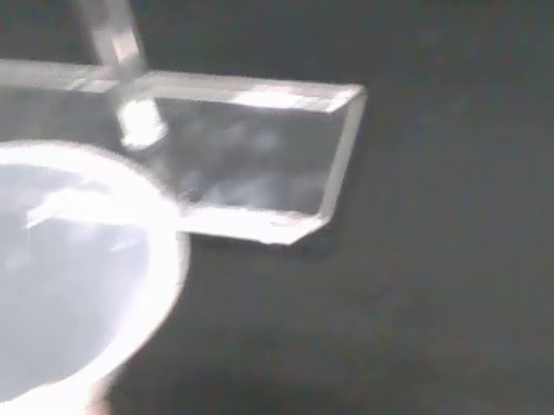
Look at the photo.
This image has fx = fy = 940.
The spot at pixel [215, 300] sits 39.8 centimetres from the camera.
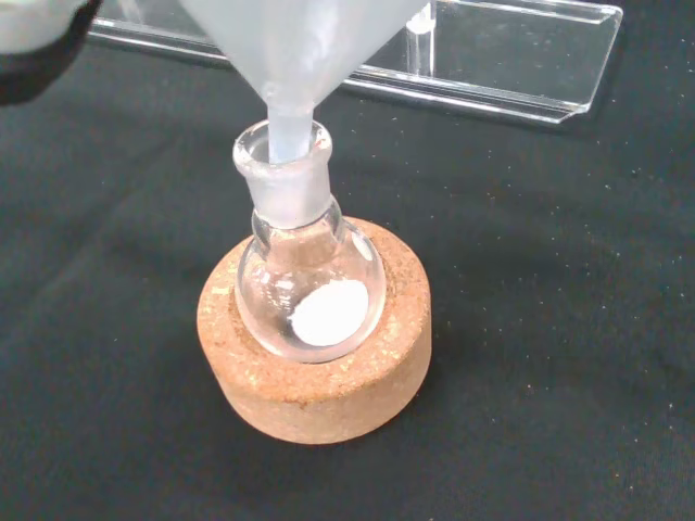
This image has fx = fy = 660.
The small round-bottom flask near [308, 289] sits 19.1 centimetres from the camera.
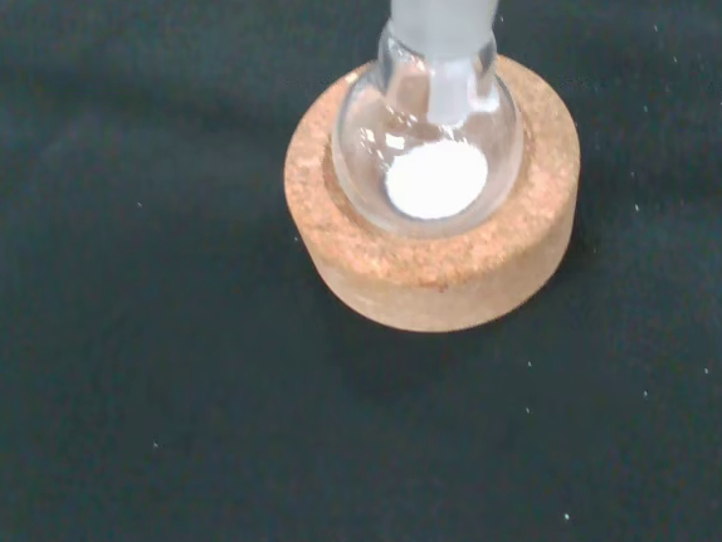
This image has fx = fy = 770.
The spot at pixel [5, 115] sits 27.8 centimetres from the camera.
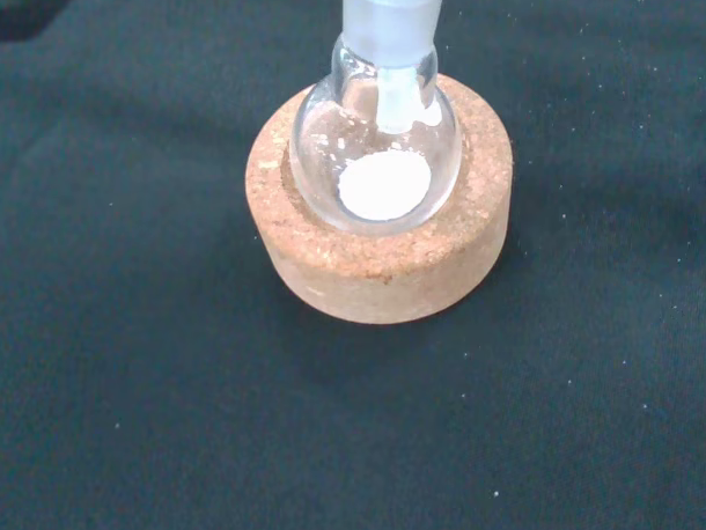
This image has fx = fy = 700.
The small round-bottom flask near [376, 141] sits 18.7 centimetres from the camera.
